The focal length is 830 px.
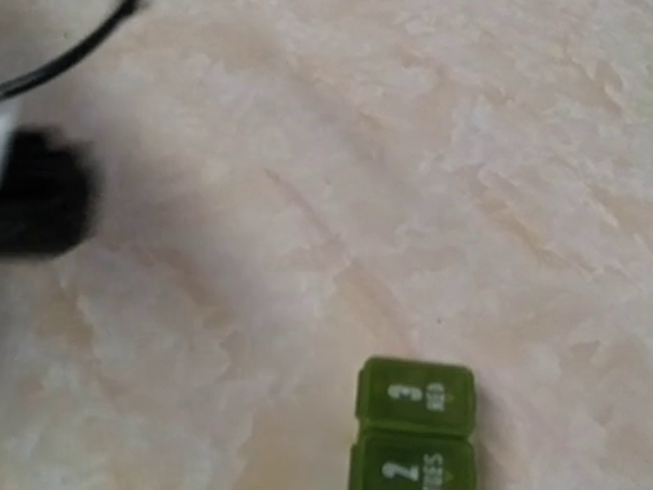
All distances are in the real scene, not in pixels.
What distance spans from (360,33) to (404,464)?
0.275 meters

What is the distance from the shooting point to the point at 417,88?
436 millimetres

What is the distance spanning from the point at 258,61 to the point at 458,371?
22.6 centimetres

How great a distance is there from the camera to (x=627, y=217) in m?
0.381

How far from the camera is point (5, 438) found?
297mm

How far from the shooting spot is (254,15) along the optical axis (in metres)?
0.473

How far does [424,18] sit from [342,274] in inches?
7.83

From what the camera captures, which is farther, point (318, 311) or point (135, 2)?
point (135, 2)

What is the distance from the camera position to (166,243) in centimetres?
36.1

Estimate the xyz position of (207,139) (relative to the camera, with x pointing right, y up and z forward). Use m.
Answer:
(-0.058, 0.052, 0.404)

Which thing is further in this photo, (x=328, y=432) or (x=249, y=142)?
(x=249, y=142)

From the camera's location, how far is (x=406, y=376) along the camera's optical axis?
0.293 meters

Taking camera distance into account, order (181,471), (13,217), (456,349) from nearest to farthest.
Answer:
(13,217) → (181,471) → (456,349)

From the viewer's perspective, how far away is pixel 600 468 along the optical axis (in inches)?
11.73

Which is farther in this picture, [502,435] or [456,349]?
[456,349]

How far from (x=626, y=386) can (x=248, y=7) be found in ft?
0.992

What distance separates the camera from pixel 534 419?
1.020 ft

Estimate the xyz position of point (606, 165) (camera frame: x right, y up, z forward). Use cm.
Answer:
(14.1, 4.0, 40.3)

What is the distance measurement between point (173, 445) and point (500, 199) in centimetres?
18.8

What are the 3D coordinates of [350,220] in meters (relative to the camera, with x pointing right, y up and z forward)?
(0.011, 0.011, 0.374)

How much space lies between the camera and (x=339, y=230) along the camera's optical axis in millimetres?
369

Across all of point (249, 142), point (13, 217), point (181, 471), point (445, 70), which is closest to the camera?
point (13, 217)

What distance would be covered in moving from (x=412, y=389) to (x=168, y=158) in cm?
17.5
